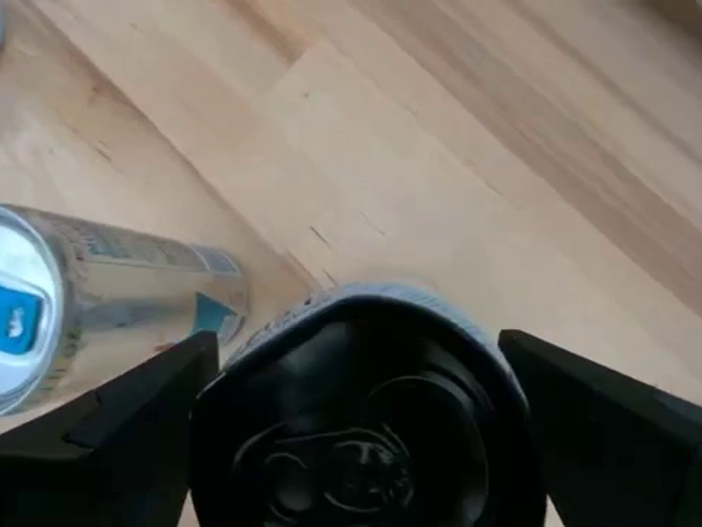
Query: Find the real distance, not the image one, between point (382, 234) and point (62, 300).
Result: 15.2 cm.
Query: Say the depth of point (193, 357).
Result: 8.8 cm.
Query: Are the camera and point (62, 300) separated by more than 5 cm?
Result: Yes.
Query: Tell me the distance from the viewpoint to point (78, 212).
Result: 24.9 cm.
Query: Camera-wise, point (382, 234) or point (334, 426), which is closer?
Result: Point (334, 426).
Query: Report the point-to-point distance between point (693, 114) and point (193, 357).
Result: 23.9 cm.
